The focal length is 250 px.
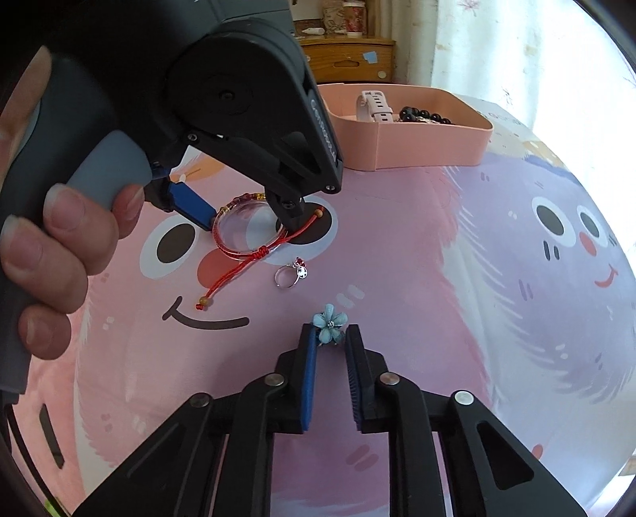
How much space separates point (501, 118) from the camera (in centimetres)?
31.7

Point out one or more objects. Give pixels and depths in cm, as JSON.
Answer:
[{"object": "pink tray", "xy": [417, 135], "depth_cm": 19.0}]

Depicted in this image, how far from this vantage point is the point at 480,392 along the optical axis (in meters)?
0.115

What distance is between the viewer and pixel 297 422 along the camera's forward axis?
0.066 metres

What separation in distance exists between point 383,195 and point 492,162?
17.5 centimetres

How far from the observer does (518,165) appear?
0.230 metres

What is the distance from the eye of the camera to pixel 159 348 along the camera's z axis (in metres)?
0.139

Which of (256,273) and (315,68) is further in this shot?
(315,68)

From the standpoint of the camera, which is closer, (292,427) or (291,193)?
(292,427)

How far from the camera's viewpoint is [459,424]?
2.18 inches

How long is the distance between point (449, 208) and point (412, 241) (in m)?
0.057

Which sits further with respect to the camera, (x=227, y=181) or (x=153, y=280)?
(x=227, y=181)

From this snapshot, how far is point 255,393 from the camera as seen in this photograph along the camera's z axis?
7.0 cm

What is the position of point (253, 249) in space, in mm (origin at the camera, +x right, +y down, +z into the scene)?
(-56, -18, 175)

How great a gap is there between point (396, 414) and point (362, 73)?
0.991m

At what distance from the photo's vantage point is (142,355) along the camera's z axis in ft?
0.445

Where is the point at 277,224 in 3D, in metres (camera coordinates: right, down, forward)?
(-0.040, -0.038, 0.185)

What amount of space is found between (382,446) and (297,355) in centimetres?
7.4
